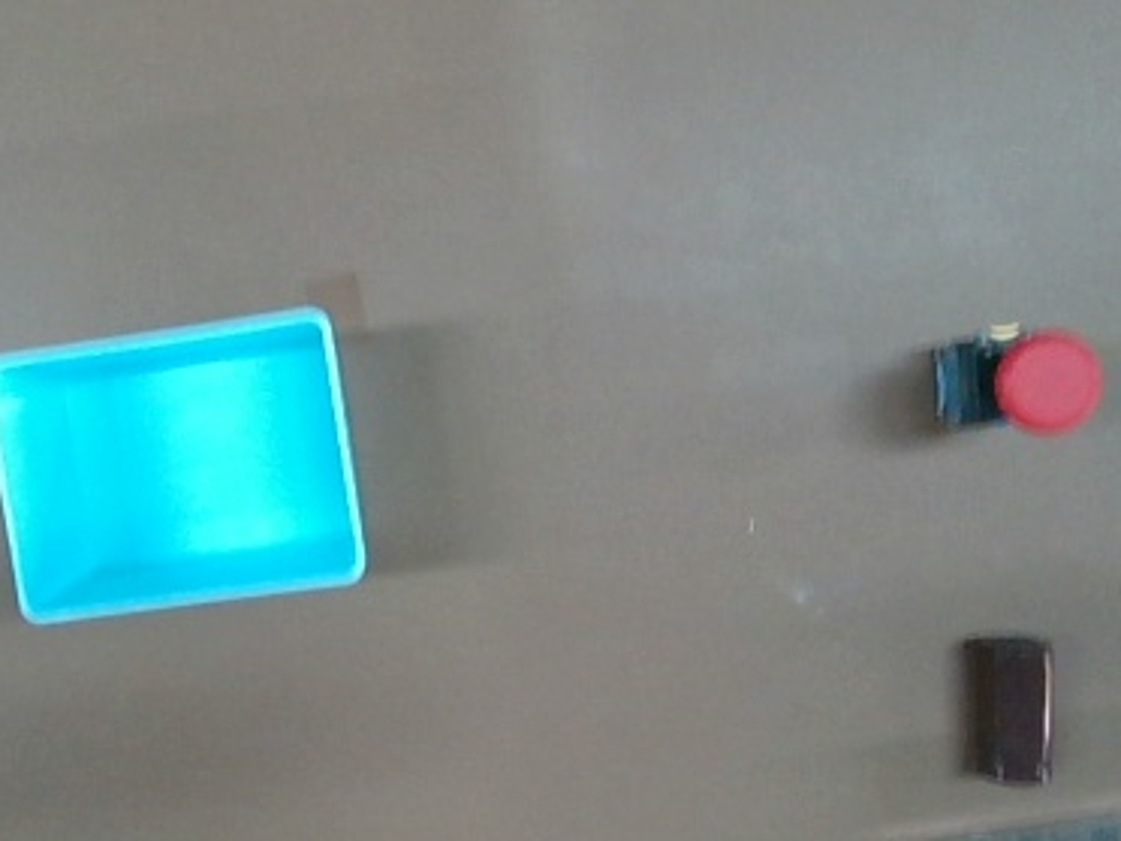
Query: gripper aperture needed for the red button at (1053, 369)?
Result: Maybe 4.0 cm.
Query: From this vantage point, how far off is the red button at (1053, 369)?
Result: Estimated at 44.3 cm.
